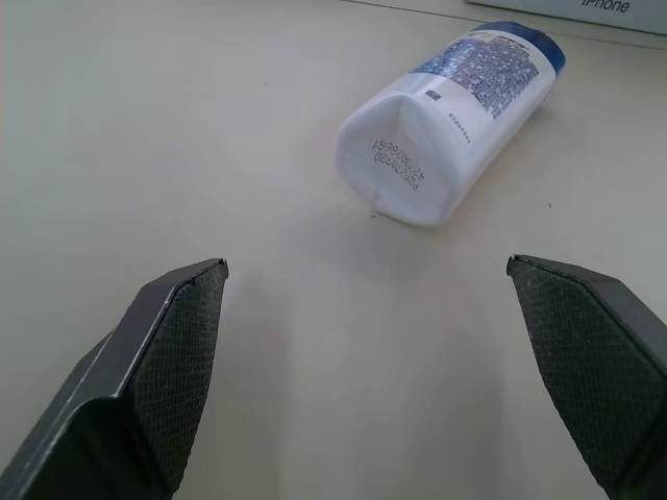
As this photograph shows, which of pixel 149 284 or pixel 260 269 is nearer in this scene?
pixel 149 284

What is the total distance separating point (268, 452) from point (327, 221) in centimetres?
7.3

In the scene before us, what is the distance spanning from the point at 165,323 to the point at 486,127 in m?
0.116

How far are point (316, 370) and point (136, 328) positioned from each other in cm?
5.2

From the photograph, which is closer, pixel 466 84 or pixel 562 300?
pixel 562 300

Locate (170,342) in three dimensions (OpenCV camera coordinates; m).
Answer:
(-0.026, 0.015, 0.067)

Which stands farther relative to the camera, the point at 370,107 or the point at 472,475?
the point at 370,107

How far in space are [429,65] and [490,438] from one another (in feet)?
0.396

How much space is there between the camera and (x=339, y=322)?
114mm

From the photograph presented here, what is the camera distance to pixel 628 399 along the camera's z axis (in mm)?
61

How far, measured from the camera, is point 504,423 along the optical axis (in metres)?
0.094

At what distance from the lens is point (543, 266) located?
0.083 m

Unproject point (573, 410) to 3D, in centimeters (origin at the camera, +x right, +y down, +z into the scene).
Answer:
(4.4, 2.9, 7.3)

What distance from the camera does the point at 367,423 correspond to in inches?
3.85

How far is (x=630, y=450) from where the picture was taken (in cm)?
6.1

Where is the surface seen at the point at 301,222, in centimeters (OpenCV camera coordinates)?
(-0.9, -0.9, 13.7)

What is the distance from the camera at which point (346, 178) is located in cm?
14.1

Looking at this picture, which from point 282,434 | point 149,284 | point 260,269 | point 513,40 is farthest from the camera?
point 513,40

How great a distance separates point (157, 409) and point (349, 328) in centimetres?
6.0

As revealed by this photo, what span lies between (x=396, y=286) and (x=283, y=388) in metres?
0.045

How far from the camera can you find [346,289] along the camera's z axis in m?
0.122

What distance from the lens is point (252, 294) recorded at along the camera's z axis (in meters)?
0.116

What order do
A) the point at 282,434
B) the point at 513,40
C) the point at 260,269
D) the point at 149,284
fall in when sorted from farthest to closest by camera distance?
1. the point at 513,40
2. the point at 260,269
3. the point at 282,434
4. the point at 149,284
